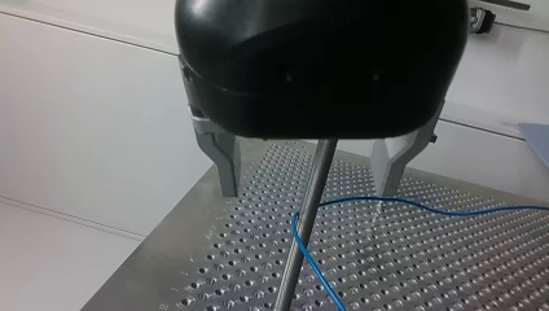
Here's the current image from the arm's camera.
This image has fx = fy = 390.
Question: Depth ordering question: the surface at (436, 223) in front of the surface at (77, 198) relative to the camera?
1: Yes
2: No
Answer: 1

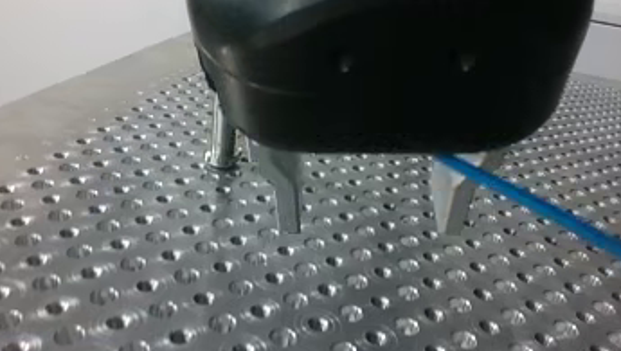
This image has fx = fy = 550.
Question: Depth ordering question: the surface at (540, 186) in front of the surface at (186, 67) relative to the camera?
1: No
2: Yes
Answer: 2

